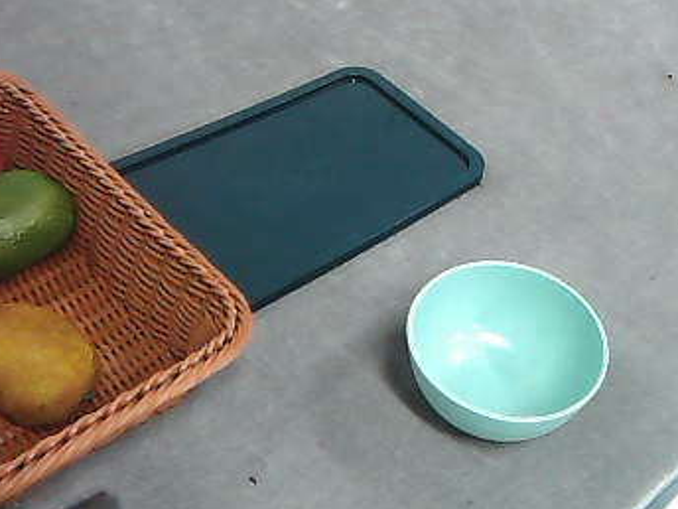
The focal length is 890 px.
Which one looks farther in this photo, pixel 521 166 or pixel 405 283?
pixel 521 166

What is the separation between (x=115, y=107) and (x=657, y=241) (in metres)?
0.43

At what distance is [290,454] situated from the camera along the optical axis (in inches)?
20.28

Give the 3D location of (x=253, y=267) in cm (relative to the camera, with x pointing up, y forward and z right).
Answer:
(-0.9, 61.1, -5.7)

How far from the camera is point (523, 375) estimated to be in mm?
551

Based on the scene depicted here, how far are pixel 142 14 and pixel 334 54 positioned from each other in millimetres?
165

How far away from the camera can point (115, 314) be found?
0.56 meters

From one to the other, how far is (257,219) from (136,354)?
0.461ft

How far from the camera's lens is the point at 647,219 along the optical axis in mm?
675

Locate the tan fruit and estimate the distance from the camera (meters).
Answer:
(28,362), 0.481 meters

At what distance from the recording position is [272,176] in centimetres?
67.4

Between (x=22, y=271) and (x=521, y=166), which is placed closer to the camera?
(x=22, y=271)

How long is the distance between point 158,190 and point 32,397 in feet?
0.70

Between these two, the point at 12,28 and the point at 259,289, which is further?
the point at 12,28

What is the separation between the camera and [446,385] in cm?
54.4

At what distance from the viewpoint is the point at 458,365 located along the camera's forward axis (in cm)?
55.5

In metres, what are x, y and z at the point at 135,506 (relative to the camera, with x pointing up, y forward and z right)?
(-0.134, 0.489, -0.107)

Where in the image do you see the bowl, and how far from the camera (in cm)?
(507,348), 56.3 cm

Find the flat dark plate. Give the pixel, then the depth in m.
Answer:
[304, 178], 0.674 m

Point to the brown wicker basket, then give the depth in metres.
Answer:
(107, 316), 0.564 metres

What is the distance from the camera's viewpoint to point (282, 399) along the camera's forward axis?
0.54 meters
